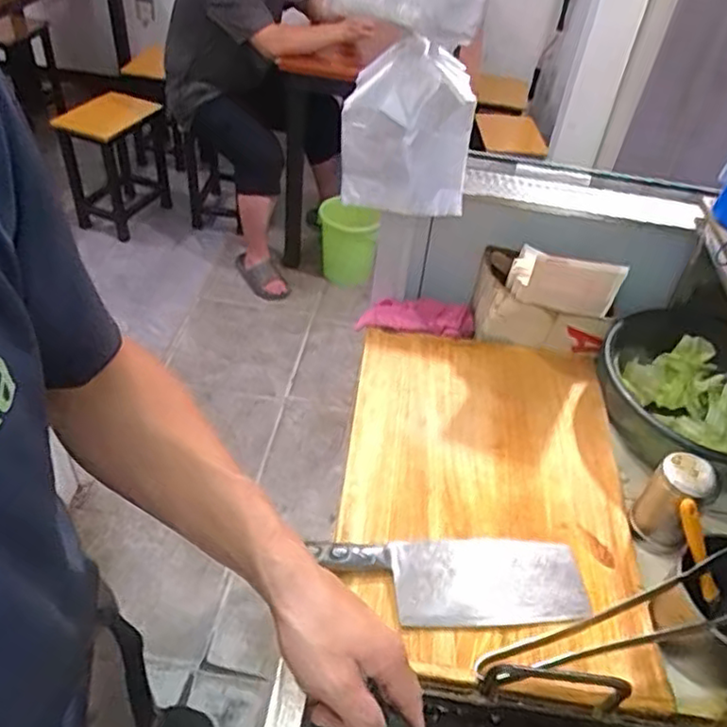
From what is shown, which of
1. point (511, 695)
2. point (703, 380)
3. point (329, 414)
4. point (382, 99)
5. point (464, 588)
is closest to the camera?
point (511, 695)

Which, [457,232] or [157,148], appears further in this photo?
[157,148]

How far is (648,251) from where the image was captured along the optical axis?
2.678 feet

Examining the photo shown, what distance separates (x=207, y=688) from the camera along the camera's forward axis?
3.876ft

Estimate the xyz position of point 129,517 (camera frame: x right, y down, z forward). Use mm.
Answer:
(-494, 326, 1371)

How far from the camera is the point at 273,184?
1.91 meters

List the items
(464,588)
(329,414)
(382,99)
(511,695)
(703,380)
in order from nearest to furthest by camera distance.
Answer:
(511,695), (464,588), (382,99), (703,380), (329,414)

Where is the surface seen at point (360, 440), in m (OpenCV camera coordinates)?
(-0.004, 0.088, 0.742)

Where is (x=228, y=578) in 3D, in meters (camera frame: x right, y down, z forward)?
(-0.276, 0.437, 1.320)

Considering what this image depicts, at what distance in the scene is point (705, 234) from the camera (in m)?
0.79

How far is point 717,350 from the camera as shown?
0.85 m

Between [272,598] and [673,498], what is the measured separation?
1.443 feet

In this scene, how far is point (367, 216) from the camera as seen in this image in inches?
70.47

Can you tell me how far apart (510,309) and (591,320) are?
0.10 metres

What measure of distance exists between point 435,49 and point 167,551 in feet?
3.59

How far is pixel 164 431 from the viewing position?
435mm

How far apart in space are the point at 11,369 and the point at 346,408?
137.0 cm

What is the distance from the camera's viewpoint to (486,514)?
2.289 feet

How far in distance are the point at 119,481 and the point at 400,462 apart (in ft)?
1.17

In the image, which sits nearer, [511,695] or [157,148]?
[511,695]

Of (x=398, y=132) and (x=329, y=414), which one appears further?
(x=329, y=414)

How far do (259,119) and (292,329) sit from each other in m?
0.59

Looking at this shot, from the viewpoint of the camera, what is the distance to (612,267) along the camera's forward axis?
72.0 centimetres
